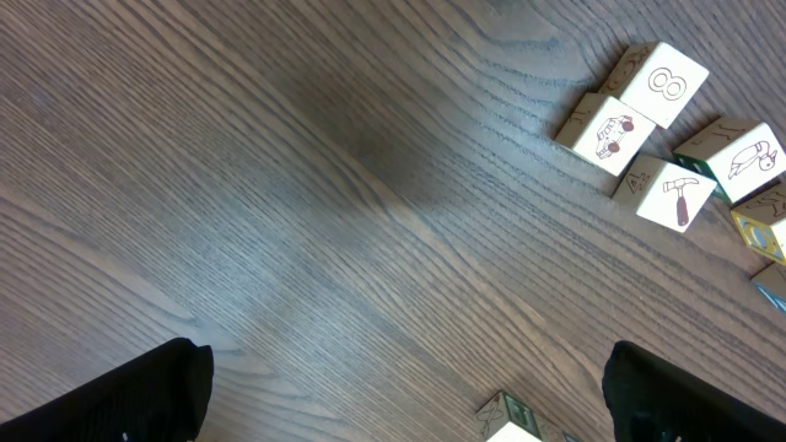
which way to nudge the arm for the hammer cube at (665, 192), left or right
right
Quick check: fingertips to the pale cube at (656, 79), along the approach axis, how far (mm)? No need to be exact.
around 129mm
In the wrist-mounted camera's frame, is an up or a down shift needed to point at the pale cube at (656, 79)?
up
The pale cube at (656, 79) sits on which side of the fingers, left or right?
right
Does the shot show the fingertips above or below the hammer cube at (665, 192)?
below
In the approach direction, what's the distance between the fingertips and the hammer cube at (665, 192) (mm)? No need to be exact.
around 123mm
